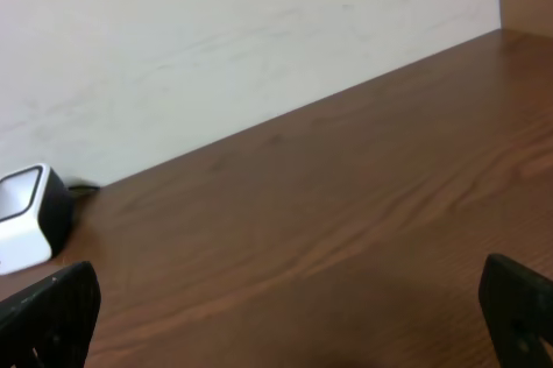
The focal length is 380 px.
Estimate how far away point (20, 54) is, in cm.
48.7
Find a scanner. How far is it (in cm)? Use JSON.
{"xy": [21, 220], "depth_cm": 44.0}
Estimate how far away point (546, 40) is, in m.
0.551
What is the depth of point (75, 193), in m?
0.584
